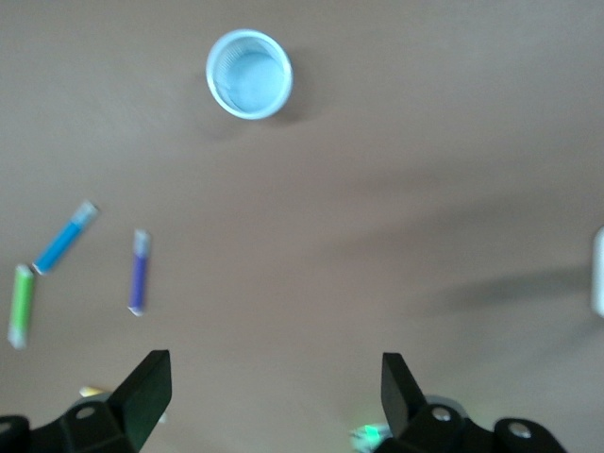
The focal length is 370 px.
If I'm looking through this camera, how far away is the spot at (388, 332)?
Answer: 24.1 in
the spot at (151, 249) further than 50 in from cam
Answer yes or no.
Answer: no
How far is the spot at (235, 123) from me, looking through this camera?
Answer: 19.9 in
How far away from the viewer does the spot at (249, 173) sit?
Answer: 20.7 in
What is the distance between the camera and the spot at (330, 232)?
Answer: 21.9 in
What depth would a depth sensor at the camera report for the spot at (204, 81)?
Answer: 19.2 in
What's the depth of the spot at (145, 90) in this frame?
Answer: 19.2 in
